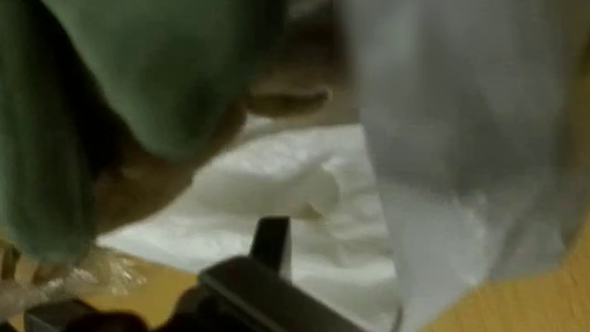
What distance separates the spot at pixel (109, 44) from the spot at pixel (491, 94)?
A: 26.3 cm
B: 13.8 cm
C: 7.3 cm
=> C
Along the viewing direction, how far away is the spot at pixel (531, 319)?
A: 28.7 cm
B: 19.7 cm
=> A
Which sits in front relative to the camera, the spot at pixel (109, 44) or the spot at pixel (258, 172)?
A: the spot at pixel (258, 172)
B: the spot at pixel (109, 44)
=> B
